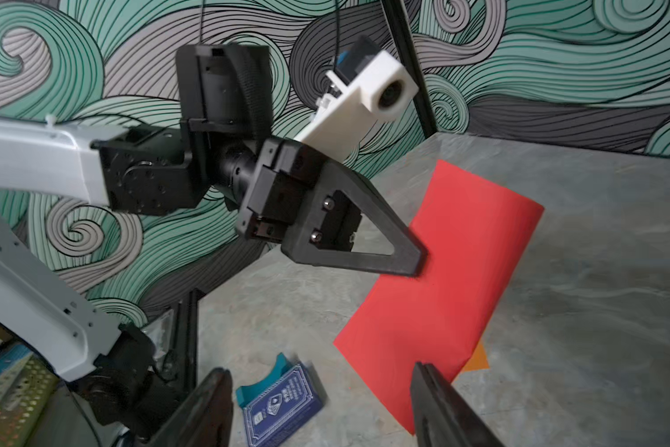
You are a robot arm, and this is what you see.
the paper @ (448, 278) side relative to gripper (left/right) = Right.
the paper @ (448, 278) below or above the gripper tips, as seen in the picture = Above.
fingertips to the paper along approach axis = 0.06 m.
